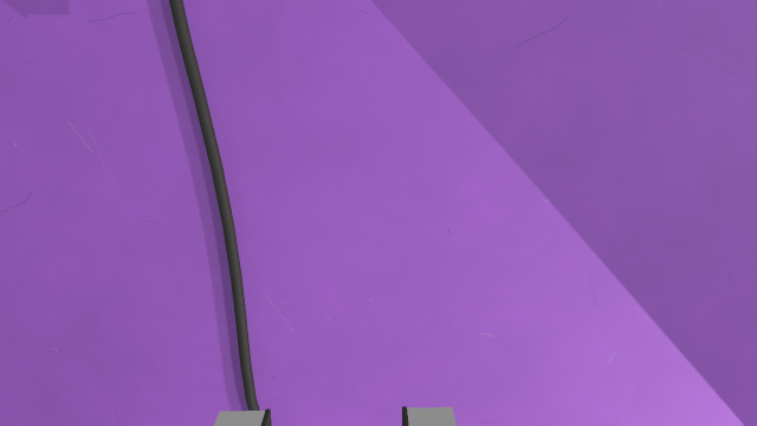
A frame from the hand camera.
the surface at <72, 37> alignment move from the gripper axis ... 0.097 meters left; 0.099 meters up
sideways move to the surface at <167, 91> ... 0.065 meters left
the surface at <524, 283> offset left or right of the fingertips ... 0.071 meters right
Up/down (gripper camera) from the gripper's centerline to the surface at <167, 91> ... up
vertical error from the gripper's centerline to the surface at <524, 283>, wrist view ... 0.004 meters up
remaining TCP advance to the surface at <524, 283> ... 0.084 meters
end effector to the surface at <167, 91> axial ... 0.083 meters
